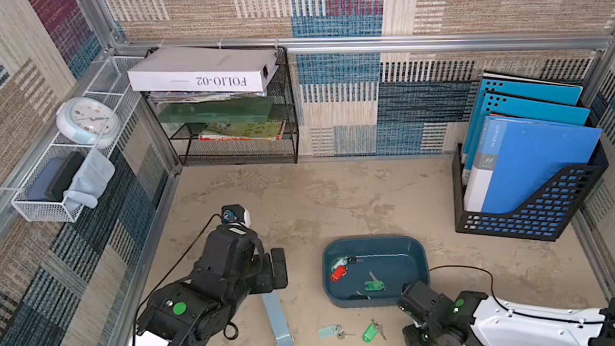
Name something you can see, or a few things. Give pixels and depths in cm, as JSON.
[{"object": "green book on shelf", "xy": [253, 109], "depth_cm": 104.6}, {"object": "white folio box", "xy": [217, 68], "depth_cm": 83.0}, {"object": "colourful magazine on shelf", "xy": [246, 130], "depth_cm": 102.2}, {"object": "blue clip file folder", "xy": [518, 158], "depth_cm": 89.1}, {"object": "black wire shelf rack", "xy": [203, 128], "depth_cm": 102.0}, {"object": "black mesh file holder", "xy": [543, 216], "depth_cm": 97.4}]
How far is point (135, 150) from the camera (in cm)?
107.8
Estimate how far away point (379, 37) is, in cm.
96.7
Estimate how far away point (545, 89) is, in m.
0.951
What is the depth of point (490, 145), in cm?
90.3
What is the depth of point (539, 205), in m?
0.938
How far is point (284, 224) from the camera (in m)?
1.082
